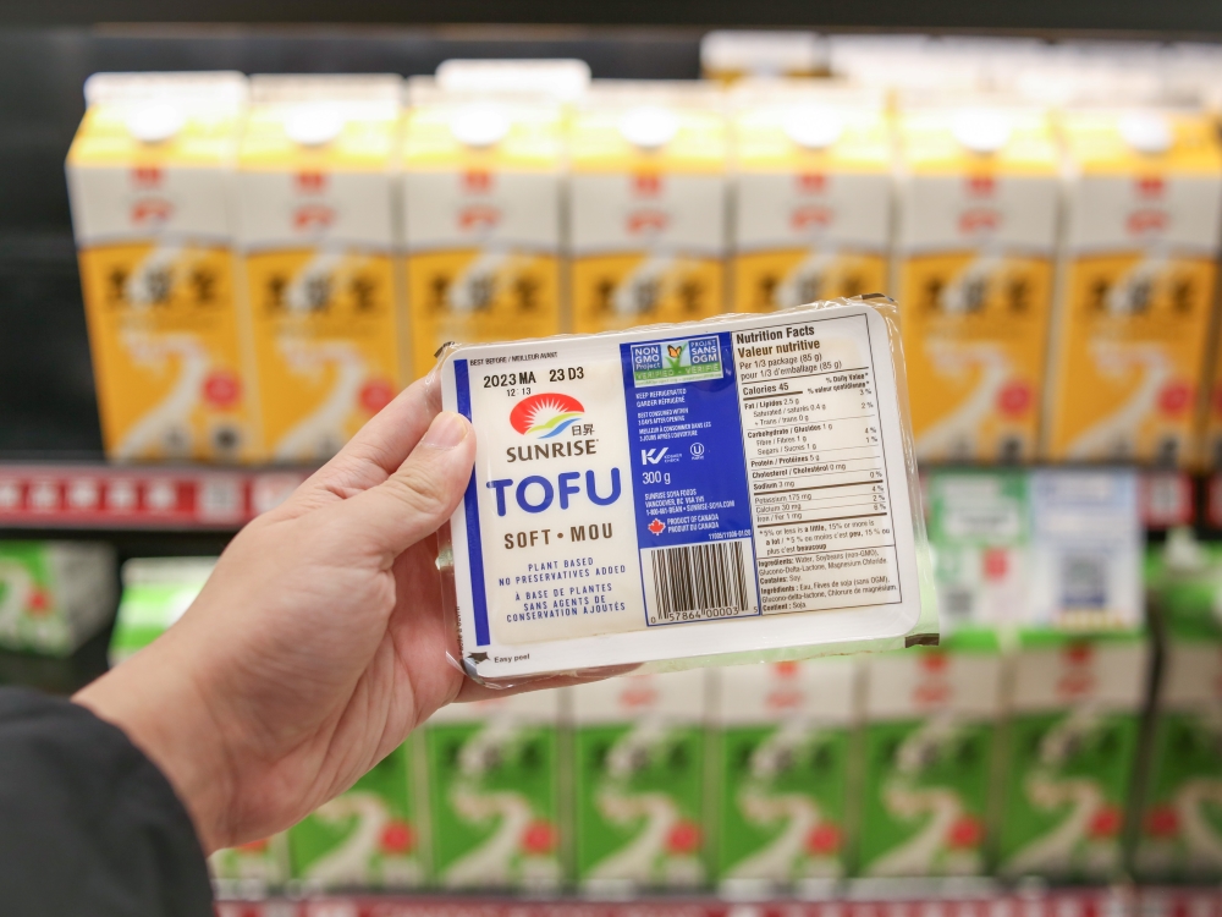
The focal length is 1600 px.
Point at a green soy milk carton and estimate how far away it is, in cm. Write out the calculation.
Position in the image: (1069, 753)
Edges: (1055, 878), (1084, 638)
Size in pixels = sqrt((1084 - 1055)^2 + (878 - 638)^2) = 242 px
Physical size ≈ 15.0 cm
Distance = focal length * physical size / size in pixels = 1600 * 15.0 / 242 = 99.2 cm
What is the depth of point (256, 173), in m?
0.87
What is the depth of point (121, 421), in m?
0.92
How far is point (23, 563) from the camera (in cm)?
102.8
